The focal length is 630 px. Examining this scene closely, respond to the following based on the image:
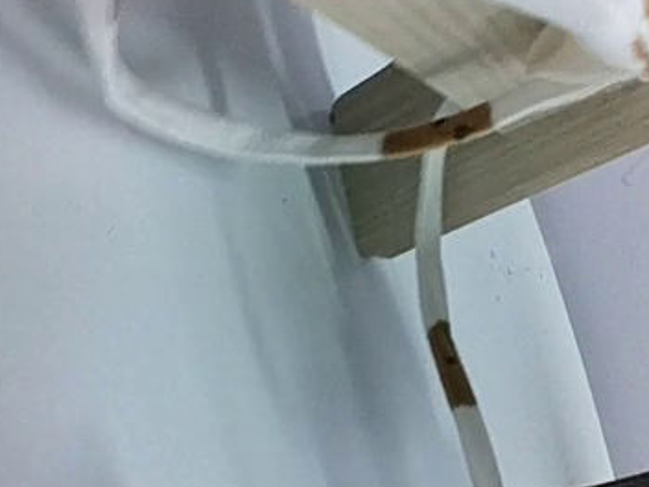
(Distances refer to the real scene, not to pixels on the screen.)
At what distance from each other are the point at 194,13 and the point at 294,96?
0.055 m

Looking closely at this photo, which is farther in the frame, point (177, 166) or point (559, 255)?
point (559, 255)

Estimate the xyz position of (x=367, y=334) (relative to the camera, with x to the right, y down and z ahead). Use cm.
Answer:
(1.6, 3.3, 22.8)

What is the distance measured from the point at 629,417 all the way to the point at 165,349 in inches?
19.15

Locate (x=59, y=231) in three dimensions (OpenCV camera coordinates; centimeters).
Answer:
(-6.1, -0.3, 13.6)

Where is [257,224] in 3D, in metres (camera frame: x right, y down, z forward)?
(-0.021, -0.006, 0.199)

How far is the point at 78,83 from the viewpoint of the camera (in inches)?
6.14

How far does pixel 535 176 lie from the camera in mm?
202

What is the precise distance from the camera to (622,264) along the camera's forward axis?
515 millimetres

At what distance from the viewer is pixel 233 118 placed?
20.7cm

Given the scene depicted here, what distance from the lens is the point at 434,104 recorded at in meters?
0.226

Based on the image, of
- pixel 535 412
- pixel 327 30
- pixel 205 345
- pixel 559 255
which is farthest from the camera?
pixel 559 255

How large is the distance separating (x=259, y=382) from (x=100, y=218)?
0.063 meters

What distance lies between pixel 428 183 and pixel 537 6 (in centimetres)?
13.0

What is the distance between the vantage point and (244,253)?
0.616 ft

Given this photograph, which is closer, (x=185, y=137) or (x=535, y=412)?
(x=185, y=137)

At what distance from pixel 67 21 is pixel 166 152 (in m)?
0.048

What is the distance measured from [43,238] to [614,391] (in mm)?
513

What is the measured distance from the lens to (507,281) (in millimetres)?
391

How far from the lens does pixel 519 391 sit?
13.33 inches

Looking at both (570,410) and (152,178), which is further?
(570,410)

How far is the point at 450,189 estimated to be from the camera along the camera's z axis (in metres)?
0.221

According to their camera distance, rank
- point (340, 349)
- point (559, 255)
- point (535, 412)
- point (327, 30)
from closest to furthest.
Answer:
1. point (340, 349)
2. point (327, 30)
3. point (535, 412)
4. point (559, 255)
